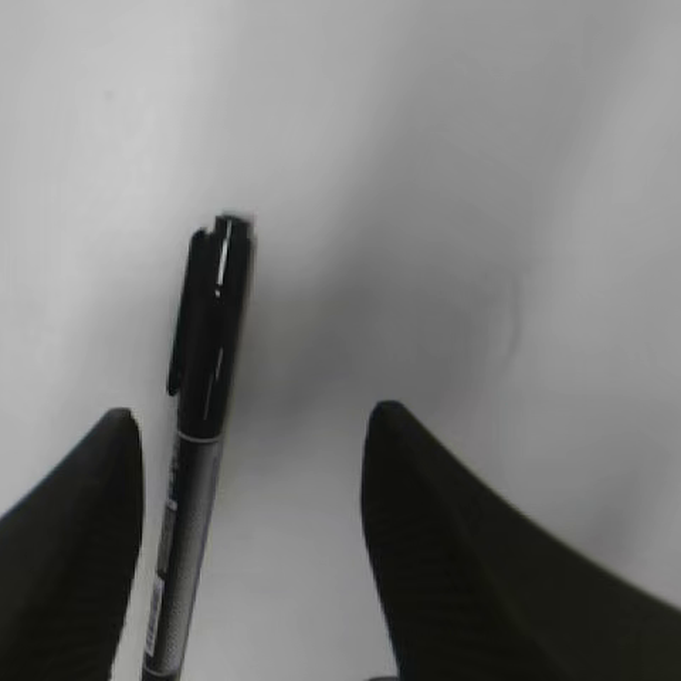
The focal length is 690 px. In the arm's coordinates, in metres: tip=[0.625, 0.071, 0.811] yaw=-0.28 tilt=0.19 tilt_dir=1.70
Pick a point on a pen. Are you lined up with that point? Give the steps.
Pen: pixel (216, 284)
Where the gripper would land: (264, 381)
Gap right in the image: about -0.009 m
Gap up in the image: about 0.024 m
Image right, in the arm's axes = (cos(yaw), sin(yaw)) = (cos(-0.28), sin(-0.28)) = (0.961, -0.276)
Image up, in the arm's axes = (-sin(yaw), cos(yaw)) = (0.276, 0.961)
Move = gap right * image right + gap up * image up = -0.009 * (0.961, -0.276) + 0.024 * (0.276, 0.961) = (-0.002, 0.026) m
Goal = tip + move = (0.625, 0.071) + (-0.002, 0.026) = (0.623, 0.097) m
Distance to move = sqrt((-0.002)^2 + 0.026^2) = 0.026 m
Lined up (within 0.02 m)? 0.026 >= 0.02, so no
